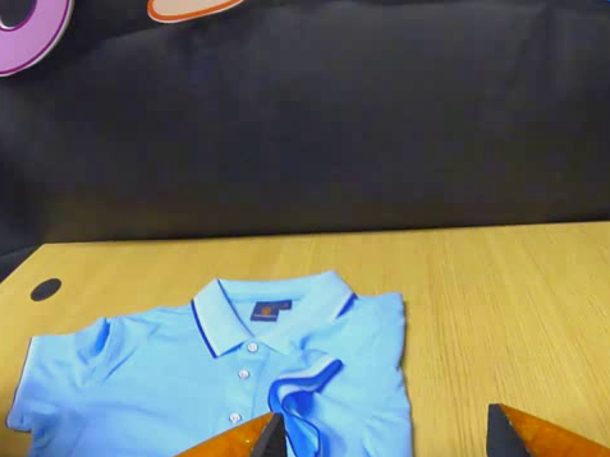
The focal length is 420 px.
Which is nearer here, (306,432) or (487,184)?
(306,432)

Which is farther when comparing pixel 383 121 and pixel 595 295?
pixel 383 121

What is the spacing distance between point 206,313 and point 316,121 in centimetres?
26.8

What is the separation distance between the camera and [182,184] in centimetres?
52.5

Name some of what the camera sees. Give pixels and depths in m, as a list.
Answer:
- tabletop (587, 322): 0.313 m
- light blue polo shirt (202, 387): 0.336 m

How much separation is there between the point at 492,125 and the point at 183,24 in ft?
1.250

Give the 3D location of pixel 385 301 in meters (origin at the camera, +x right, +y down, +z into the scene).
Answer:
(0.077, 0.081, 0.386)

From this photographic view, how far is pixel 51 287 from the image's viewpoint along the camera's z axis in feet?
1.651

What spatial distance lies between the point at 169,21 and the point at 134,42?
0.184ft

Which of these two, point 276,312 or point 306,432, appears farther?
point 276,312

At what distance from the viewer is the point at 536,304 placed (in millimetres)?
354

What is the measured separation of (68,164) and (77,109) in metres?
0.091

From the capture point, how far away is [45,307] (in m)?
0.464

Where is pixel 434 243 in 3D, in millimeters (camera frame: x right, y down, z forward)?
(159, 20, 485)

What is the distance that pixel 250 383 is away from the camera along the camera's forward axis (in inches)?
13.03

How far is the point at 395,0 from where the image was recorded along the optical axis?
363mm

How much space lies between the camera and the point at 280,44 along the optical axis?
0.406 metres

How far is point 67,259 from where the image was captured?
56.7cm
